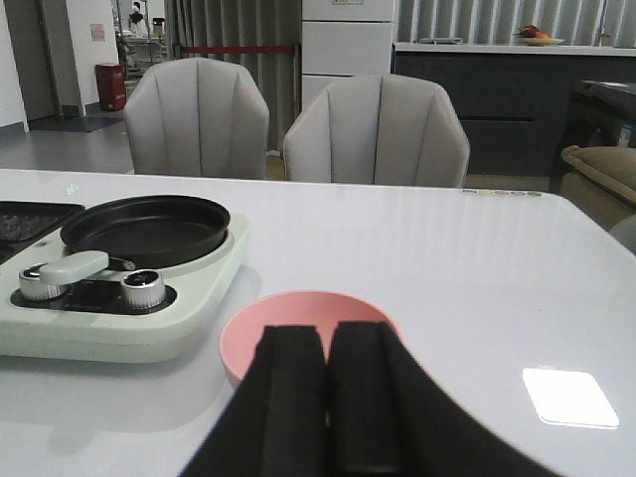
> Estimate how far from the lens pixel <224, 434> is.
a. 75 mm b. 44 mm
a
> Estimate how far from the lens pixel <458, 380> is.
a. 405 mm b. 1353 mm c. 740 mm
a
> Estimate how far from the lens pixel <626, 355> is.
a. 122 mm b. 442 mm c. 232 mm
b
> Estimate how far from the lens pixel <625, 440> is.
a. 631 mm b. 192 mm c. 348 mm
c
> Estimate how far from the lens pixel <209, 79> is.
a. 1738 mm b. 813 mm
a
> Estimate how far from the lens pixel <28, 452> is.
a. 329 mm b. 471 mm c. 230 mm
a
